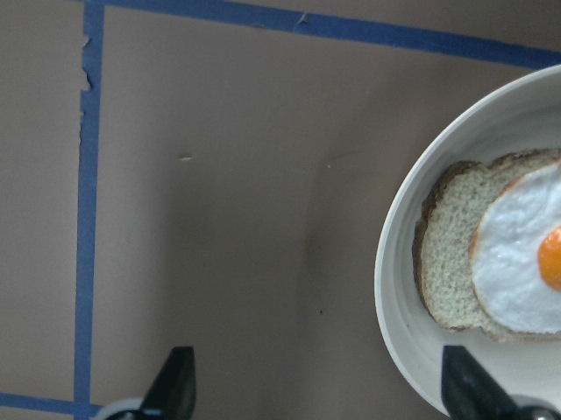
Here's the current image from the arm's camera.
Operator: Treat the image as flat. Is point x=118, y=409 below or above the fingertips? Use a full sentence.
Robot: Point x=118, y=409 appears below the fingertips in the image.
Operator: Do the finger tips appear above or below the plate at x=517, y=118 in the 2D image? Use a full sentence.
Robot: In the 2D image, the finger tips are below the plate at x=517, y=118.
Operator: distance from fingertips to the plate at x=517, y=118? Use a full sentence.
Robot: The separation between the fingertips and the plate measures 15.4 cm.
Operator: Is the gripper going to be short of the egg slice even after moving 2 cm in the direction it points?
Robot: Yes.
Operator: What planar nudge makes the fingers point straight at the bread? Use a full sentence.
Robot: Centering the claw on the bread means moving it 7.8 cm right and 6.5 cm up.
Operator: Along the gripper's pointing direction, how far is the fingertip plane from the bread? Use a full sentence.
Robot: The gripper's remaining advance to be level with the bread is 4.6 cm.
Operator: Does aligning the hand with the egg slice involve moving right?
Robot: Yes.
